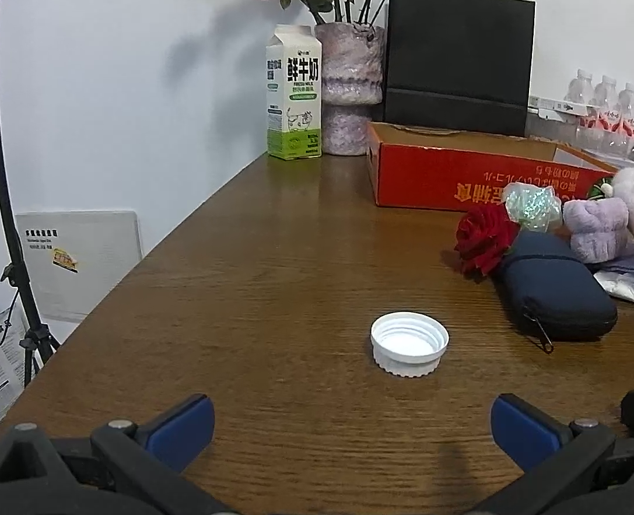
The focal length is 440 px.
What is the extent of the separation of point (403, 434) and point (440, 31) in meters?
0.694

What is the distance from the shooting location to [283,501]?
0.145 meters

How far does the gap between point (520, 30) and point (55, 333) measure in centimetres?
142.5

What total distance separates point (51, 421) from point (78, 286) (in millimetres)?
1043

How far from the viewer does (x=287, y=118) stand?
692mm

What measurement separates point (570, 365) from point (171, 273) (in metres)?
0.284

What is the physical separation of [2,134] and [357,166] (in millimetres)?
992

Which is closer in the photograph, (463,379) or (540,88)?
(463,379)

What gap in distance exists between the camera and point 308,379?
8.32 inches

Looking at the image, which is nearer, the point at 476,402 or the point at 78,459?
the point at 78,459

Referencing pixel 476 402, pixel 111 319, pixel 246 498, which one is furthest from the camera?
pixel 111 319

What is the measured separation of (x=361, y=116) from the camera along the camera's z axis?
738 millimetres

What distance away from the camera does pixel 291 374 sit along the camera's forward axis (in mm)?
215

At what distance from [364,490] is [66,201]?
1102 millimetres

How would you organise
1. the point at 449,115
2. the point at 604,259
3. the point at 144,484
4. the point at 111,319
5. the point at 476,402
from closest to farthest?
the point at 144,484 < the point at 476,402 < the point at 111,319 < the point at 604,259 < the point at 449,115

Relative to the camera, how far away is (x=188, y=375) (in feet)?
0.697

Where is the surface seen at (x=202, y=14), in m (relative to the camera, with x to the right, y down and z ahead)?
(-0.246, -0.508, 0.787)

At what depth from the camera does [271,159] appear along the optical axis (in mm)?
716

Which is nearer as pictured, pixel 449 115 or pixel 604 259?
pixel 604 259

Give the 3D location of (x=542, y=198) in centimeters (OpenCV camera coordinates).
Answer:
(20.2, -5.7, 35.4)

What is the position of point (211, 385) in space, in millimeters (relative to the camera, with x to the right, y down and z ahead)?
(-54, 63, 207)

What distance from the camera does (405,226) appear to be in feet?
1.390

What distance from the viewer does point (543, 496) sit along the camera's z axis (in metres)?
0.060
